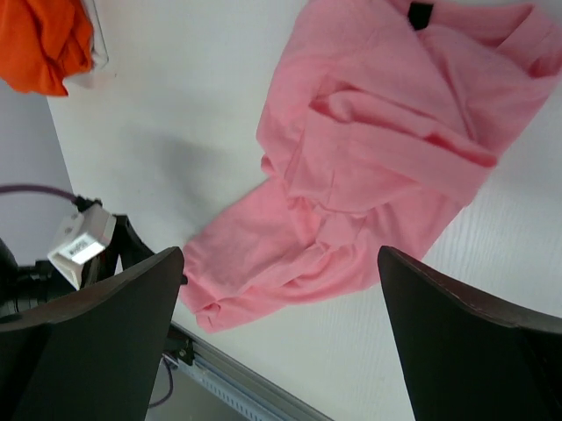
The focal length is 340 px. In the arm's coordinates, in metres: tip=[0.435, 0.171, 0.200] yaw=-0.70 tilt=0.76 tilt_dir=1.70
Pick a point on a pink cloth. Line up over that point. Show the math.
Pink cloth: pixel (389, 118)
Going straight down, the gripper lands at: (396, 172)
Gap right in the picture ≈ -0.009 m
Gap up in the picture ≈ 0.041 m
Picture right, in the arm's axes = (cos(yaw), sin(yaw)) = (cos(-0.70), sin(-0.70)) = (0.765, -0.644)
Picture up, in the arm's axes = (-sin(yaw), cos(yaw)) = (0.644, 0.765)
Move = gap right × picture right + gap up × picture up = -0.009 × (0.765, -0.644) + 0.041 × (0.644, 0.765) = (0.020, 0.037) m
Goal = tip + move = (0.435, 0.171) + (0.020, 0.037) = (0.455, 0.208) m
Length of the move = √(0.020² + 0.037²) = 0.042 m
Lined up before the move (within 0.02 m)? 0.042 ≥ 0.02, so no
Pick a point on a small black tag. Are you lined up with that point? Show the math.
Small black tag: pixel (418, 21)
Going straight down, the gripper lands at: (396, 172)
Gap right in the picture ≈ -0.004 m
Gap up in the picture ≈ 0.108 m
Picture right, in the arm's axes = (cos(yaw), sin(yaw)) = (cos(-0.70), sin(-0.70)) = (0.765, -0.644)
Picture up, in the arm's axes = (-sin(yaw), cos(yaw)) = (0.644, 0.765)
Move = gap right × picture right + gap up × picture up = -0.004 × (0.765, -0.644) + 0.108 × (0.644, 0.765) = (0.066, 0.085) m
Goal = tip + move = (0.435, 0.171) + (0.066, 0.085) = (0.501, 0.256) m
Length of the move = √(0.066² + 0.085²) = 0.108 m
Lined up (within 0.02 m)? 0.108 ≥ 0.02, so no
